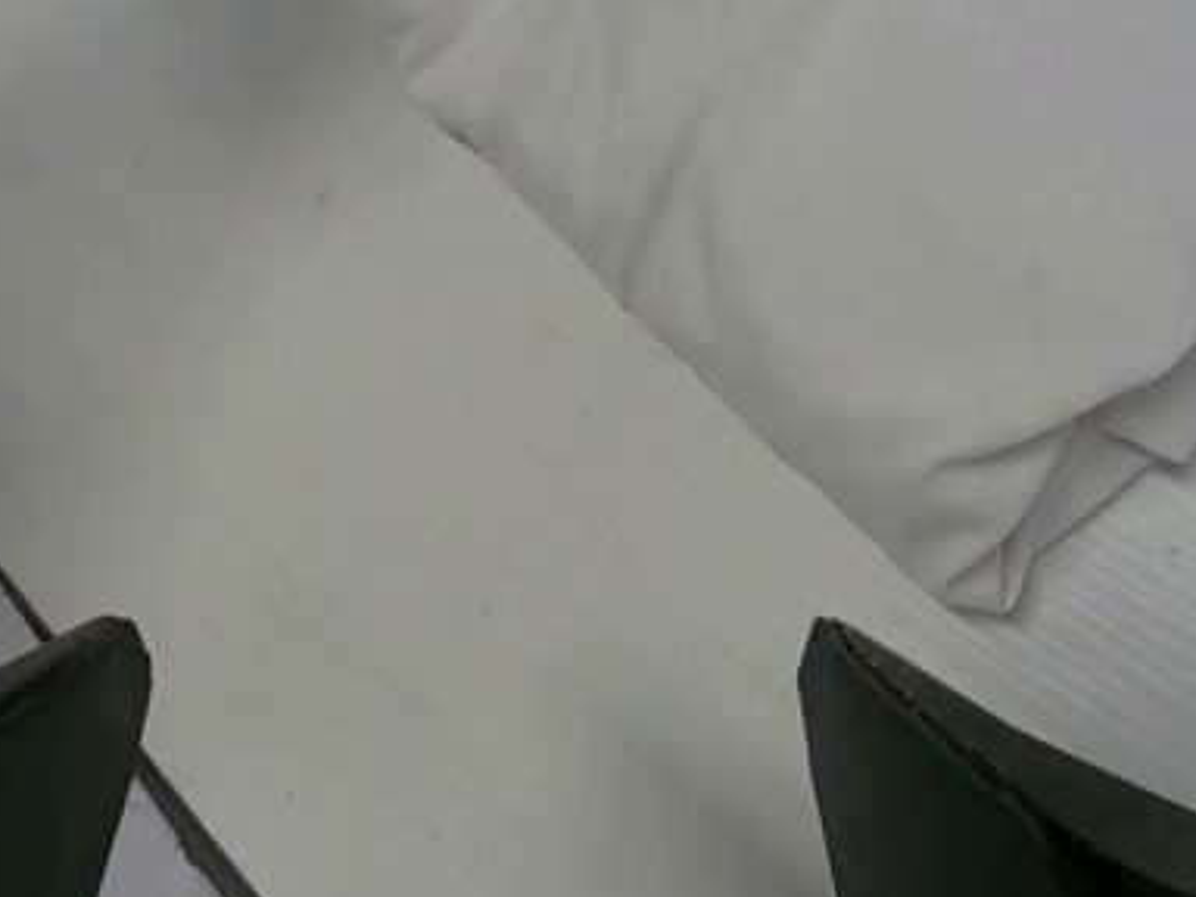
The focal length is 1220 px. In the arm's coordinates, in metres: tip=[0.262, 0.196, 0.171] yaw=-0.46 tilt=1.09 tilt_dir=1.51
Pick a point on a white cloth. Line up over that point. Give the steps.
White cloth: at (963, 85)
Where the gripper would land: (900, 627)
Error right in the picture: about 0.017 m
Error up in the picture: about 0.120 m
Picture right, in the arm's axes = (cos(yaw), sin(yaw)) = (cos(-0.46), sin(-0.46)) = (0.896, -0.444)
Picture up, in the arm's axes = (-sin(yaw), cos(yaw)) = (0.444, 0.896)
Move = error right * picture right + error up * picture up = 0.017 * (0.896, -0.444) + 0.120 * (0.444, 0.896) = (0.069, 0.100) m
New position = tip + move = (0.262, 0.196) + (0.069, 0.100) = (0.331, 0.296) m
Length of the move = sqrt(0.069^2 + 0.100^2) = 0.121 m
Lined up before the move (within 0.02 m)? 0.121 >= 0.02, so no
